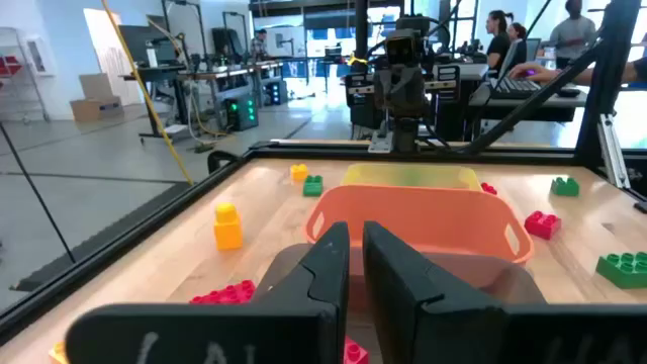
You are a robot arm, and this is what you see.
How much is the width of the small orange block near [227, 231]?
3.3 centimetres
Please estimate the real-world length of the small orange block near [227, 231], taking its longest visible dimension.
6.1 centimetres
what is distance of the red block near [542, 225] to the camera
42.6 centimetres
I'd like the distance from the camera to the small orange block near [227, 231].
42.4 centimetres
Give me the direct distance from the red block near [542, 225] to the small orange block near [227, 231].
41.1 centimetres
